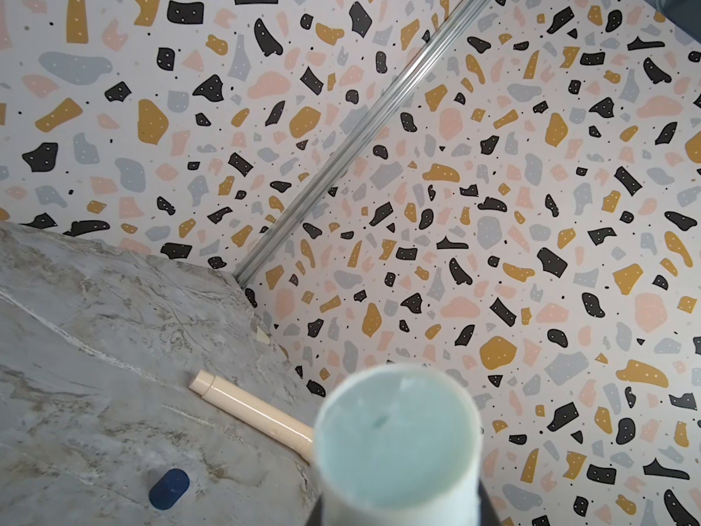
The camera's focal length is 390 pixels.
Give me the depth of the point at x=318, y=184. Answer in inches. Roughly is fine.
34 in
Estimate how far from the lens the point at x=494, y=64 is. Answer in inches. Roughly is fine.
30 in
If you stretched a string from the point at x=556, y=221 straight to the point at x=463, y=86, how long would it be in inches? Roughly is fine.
13 in
